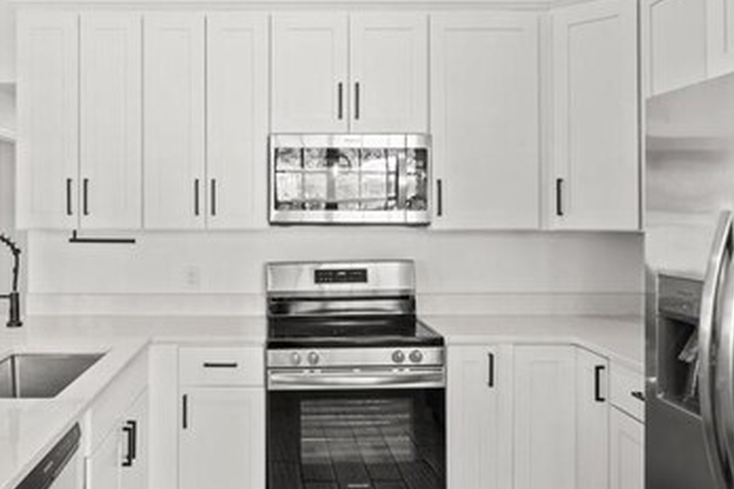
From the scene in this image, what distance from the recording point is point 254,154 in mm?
3752

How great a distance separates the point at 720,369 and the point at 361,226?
2.28 metres

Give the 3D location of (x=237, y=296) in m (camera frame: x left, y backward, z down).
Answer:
(0.66, -4.09, 0.26)

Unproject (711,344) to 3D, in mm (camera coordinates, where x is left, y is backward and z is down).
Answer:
(-700, -1746, 203)

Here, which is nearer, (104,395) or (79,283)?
(104,395)

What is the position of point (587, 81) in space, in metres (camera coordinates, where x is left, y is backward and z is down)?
(-0.97, -3.70, -0.73)

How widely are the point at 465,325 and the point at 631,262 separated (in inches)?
41.4

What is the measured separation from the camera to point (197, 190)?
373 cm

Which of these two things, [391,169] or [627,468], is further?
[391,169]

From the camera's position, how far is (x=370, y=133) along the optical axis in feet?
12.4

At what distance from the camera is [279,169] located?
3.72 m

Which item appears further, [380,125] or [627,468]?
[380,125]

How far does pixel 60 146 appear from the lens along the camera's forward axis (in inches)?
144

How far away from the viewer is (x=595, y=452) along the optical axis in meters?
3.30

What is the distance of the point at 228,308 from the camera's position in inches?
161

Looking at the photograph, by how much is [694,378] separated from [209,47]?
2566mm

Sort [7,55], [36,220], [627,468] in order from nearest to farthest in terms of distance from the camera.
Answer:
[627,468] < [36,220] < [7,55]

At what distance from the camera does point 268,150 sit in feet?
12.2

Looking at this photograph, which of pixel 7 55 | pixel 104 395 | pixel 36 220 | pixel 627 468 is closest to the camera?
pixel 104 395

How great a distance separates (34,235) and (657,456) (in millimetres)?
3094

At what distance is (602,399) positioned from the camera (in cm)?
327

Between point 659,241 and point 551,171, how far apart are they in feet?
5.70

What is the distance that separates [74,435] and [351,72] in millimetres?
2288
